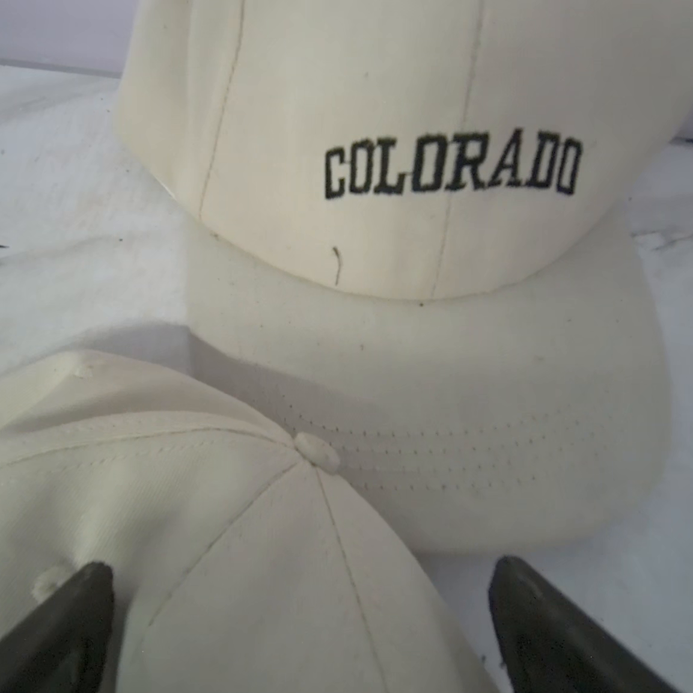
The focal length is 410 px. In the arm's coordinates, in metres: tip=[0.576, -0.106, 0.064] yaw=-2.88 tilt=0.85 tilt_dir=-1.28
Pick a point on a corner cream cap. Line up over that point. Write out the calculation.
Corner cream cap: pixel (413, 155)
Where the gripper would land: (305, 566)
Offset right in the image ≈ 0.032 m
Offset up in the image ≈ 0.101 m
Image right, in the arm's axes = (cos(yaw), sin(yaw)) = (cos(-2.88), sin(-2.88)) = (-0.966, -0.259)
Image up, in the arm's axes = (-sin(yaw), cos(yaw)) = (0.259, -0.966)
Move = offset right × image right + offset up × image up = 0.032 × (-0.966, -0.259) + 0.101 × (0.259, -0.966) = (-0.005, -0.106) m
Goal = tip + move = (0.576, -0.106) + (-0.005, -0.106) = (0.571, -0.212) m
Length of the move = √((-0.005)² + (-0.106)²) = 0.106 m
Already lined up (within 0.02 m)? 0.106 ≥ 0.02, so no
